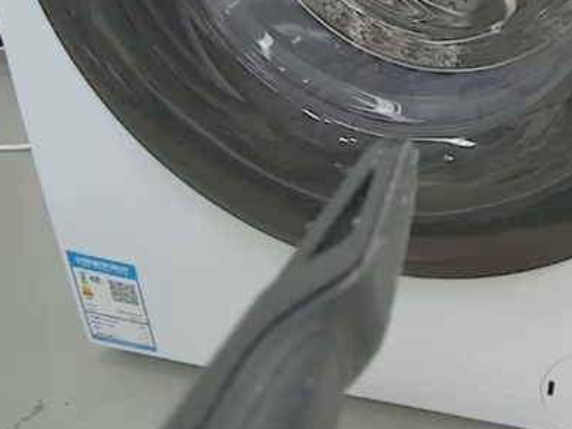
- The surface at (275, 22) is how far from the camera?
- I'd say 54.7 cm.
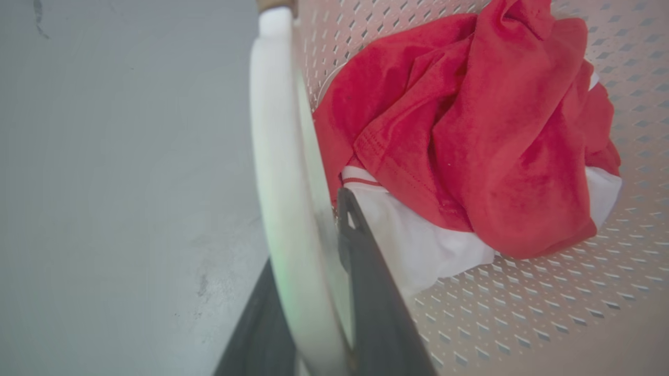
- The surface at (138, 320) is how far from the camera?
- I'd say 23.5 cm.
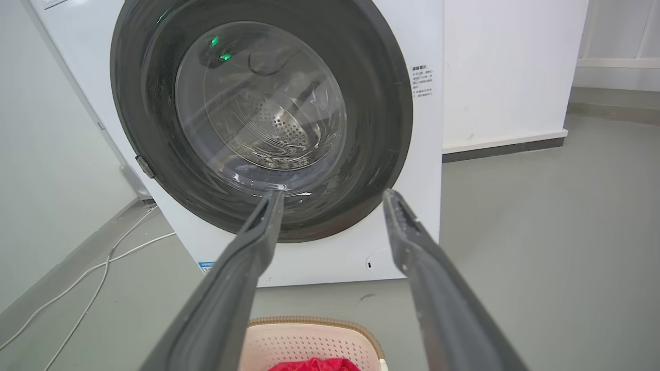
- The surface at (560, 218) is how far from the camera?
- I'd say 74.7 cm.
